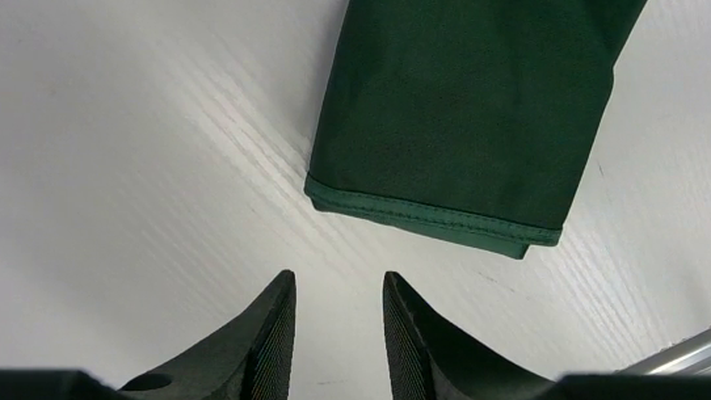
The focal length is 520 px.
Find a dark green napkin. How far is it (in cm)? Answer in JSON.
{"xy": [495, 11], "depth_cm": 15.9}
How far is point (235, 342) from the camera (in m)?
0.092
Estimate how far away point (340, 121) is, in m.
0.175
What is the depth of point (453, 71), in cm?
16.8
